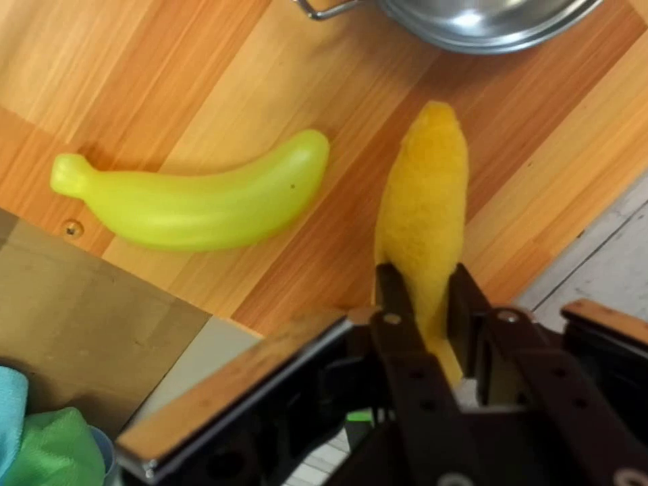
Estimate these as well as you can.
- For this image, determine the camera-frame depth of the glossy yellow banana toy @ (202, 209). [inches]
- 7.1 inches.
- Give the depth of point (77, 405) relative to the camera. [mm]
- 367 millimeters.
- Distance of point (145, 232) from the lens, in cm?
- 17.9 centimeters.
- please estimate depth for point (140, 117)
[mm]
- 188 millimeters.
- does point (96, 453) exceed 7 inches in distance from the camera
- Yes.
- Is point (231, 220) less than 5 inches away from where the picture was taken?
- No.
